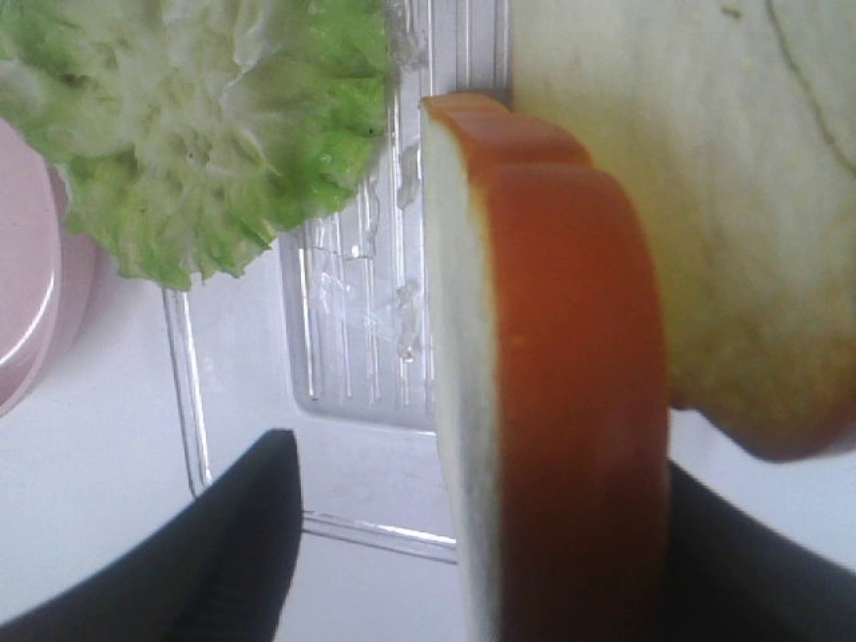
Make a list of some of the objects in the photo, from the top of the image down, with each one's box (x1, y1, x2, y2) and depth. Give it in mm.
1. clear plastic tray: [165, 0, 510, 562]; 235 mm
2. green lettuce: [0, 0, 389, 289]; 177 mm
3. pink bowl: [0, 120, 95, 416]; 258 mm

